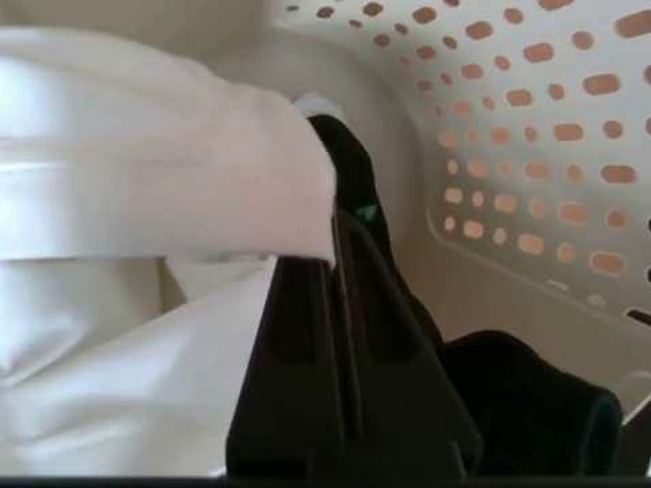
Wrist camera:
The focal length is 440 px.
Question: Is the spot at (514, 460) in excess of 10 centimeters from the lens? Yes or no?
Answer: Yes

